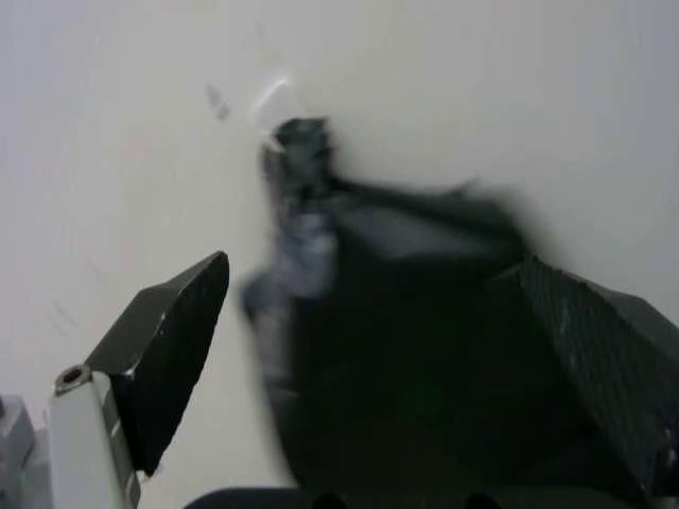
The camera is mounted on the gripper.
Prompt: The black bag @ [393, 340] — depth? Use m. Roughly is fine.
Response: About 0.31 meters.

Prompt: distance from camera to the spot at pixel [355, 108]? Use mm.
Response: About 311 millimeters.

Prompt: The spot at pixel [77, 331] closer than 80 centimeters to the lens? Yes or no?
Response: Yes.

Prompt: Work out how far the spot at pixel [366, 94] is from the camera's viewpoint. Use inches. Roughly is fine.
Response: About 12 inches.

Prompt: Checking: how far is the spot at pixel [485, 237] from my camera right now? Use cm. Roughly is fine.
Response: About 26 centimeters.

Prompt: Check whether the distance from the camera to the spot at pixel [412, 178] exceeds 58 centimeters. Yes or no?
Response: No.

